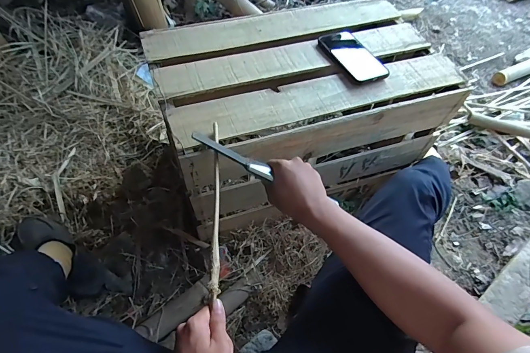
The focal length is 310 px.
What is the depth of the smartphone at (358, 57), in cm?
62.8
